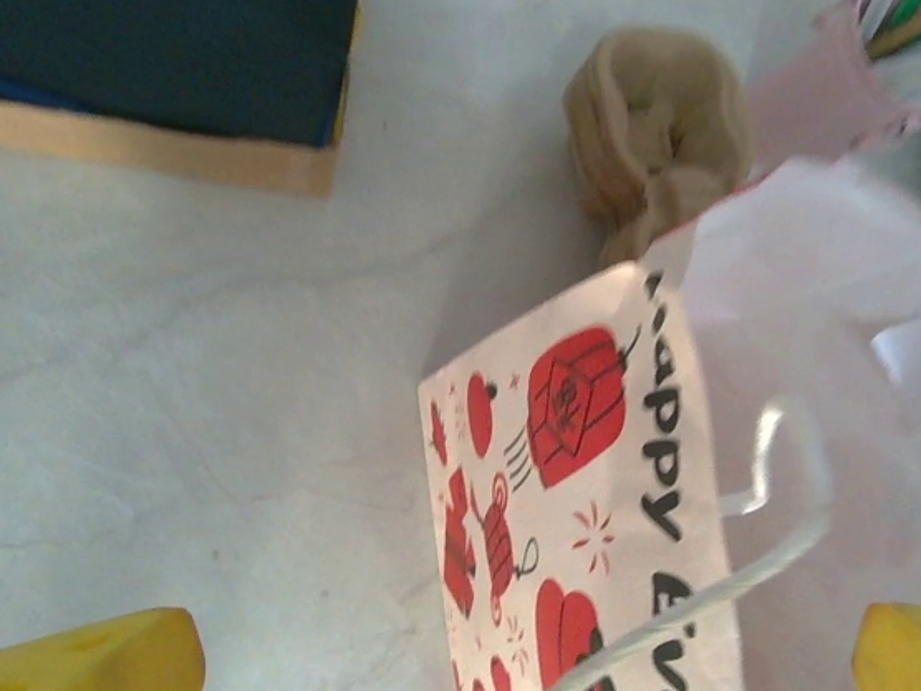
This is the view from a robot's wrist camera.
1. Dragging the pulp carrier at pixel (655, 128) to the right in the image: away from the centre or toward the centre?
away from the centre
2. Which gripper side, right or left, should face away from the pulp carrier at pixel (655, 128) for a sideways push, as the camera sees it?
left
